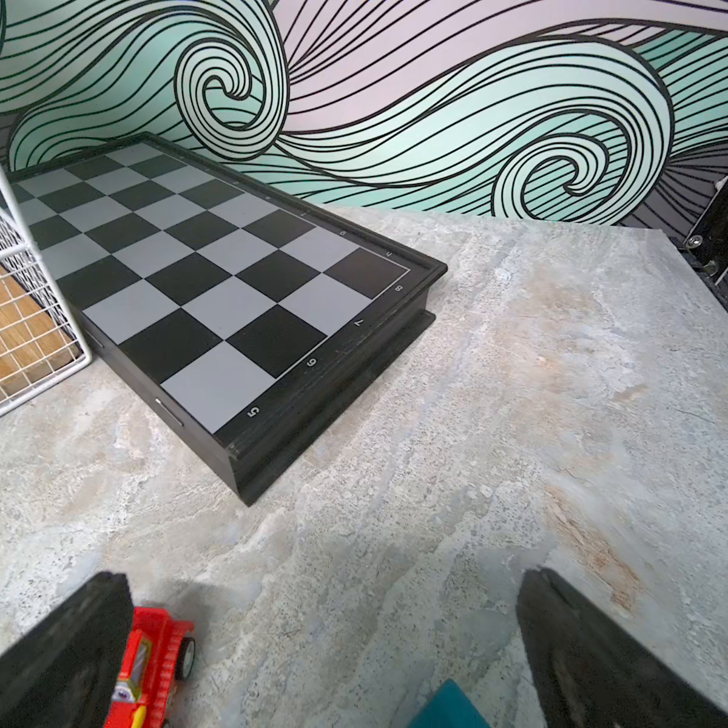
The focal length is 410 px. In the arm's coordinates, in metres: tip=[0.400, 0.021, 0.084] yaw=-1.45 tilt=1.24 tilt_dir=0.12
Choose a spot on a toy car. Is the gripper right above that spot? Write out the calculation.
Toy car: pixel (162, 648)
Spot straight below the gripper: (313, 675)
Error right in the picture ≈ -0.055 m
Error up in the picture ≈ 0.004 m
Picture right, in the arm's axes = (cos(yaw), sin(yaw)) = (cos(-1.45), sin(-1.45)) = (0.121, -0.993)
Picture up, in the arm's axes = (-sin(yaw), cos(yaw)) = (0.993, 0.121)
Move = error right · picture right + error up · picture up = -0.055 · (0.121, -0.993) + 0.004 · (0.993, 0.121) = (-0.003, 0.055) m
New position = tip + move = (0.400, 0.021) + (-0.003, 0.055) = (0.397, 0.076) m
Length of the move = √((-0.003)² + 0.055²) = 0.055 m
Lined up (within 0.02 m)? 0.055 ≥ 0.02, so no
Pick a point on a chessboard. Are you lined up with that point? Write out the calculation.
Chessboard: pixel (230, 294)
Spot straight below the gripper: (313, 675)
Error right in the picture ≈ -0.053 m
Error up in the picture ≈ 0.179 m
Picture right, in the arm's axes = (cos(yaw), sin(yaw)) = (cos(-1.45), sin(-1.45)) = (0.121, -0.993)
Picture up, in the arm's axes = (-sin(yaw), cos(yaw)) = (0.993, 0.121)
Move = error right · picture right + error up · picture up = -0.053 · (0.121, -0.993) + 0.179 · (0.993, 0.121) = (0.171, 0.074) m
New position = tip + move = (0.400, 0.021) + (0.171, 0.074) = (0.571, 0.095) m
Length of the move = √(0.171² + 0.074²) = 0.186 m
Lined up (within 0.02 m)? 0.186 ≥ 0.02, so no
